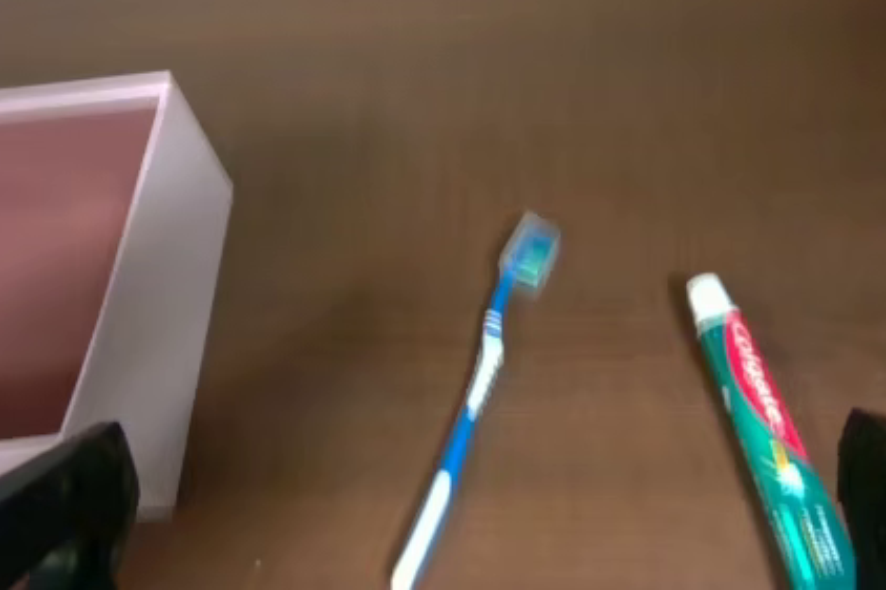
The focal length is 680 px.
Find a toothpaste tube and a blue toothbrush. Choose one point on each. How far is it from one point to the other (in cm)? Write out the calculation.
Toothpaste tube: pixel (782, 481), depth ≈ 27.6 cm
Blue toothbrush: pixel (534, 244), depth ≈ 36.5 cm
Gap in the image plane ≈ 13.0 cm
Depth gap = 36.5 - 27.6 = 8.9 cm
Straight-line distance = sqrt(gap in the image plane^2 + depth gap^2) = sqrt(13.0^2 + 8.9^2) = 15.8 cm
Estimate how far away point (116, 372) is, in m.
0.269
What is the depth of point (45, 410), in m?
0.341
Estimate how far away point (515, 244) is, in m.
0.363
